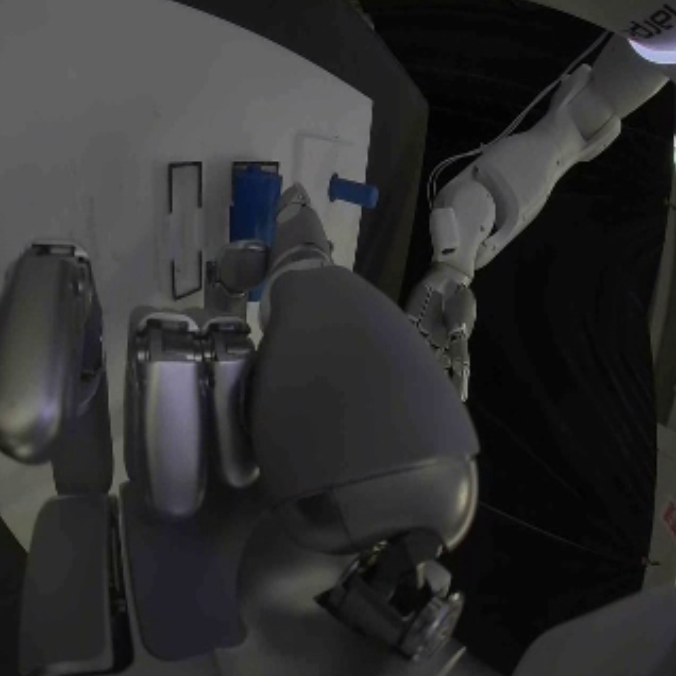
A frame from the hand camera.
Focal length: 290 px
Operator: Depth of the surface at (x=336, y=79) from the viewer?
[A] 21.3cm [B] 11.8cm
Robot: A
Operator: What is the depth value of the surface at (x=92, y=222)?
[A] 16.7cm [B] 8.8cm [C] 4.6cm [D] 2.4cm
Robot: B
Operator: Who is nearer to the camera, the surface at (x=141, y=173) or the surface at (x=509, y=158)?
[A] the surface at (x=509, y=158) [B] the surface at (x=141, y=173)
Robot: B
